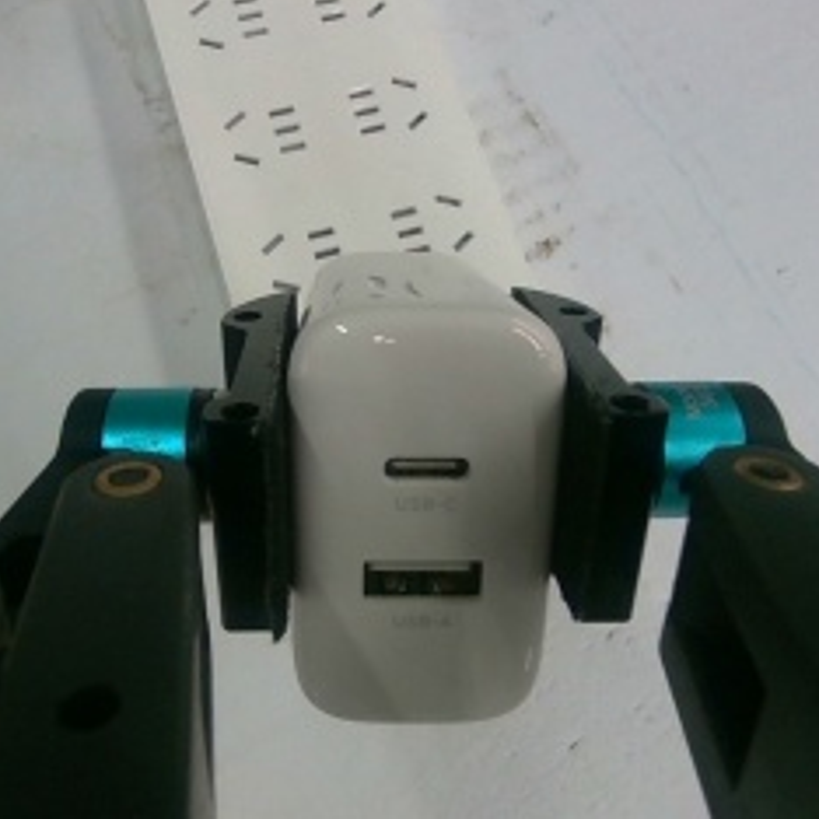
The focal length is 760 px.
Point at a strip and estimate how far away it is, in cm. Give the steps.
Pixel: (320, 99)
Endpoints: (196, 171), (455, 96)
Span in the image = sqrt((455 - 196)**2 + (171 - 96)**2) = 270 px
Physical span ~ 8.3 cm
Distance = focal length * physical span / span in the image = 760 * 8.3 / 270 = 23.4 cm
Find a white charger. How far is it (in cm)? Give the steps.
Pixel: (425, 505)
Endpoints: (295, 488), (554, 488)
Span in the image = 554 - 295 = 259 px
Physical span ~ 3.3 cm
Distance = focal length * physical span / span in the image = 760 * 3.3 / 259 = 9.7 cm
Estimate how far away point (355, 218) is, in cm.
22.2
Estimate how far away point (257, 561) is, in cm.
8.9
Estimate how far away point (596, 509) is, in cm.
8.7
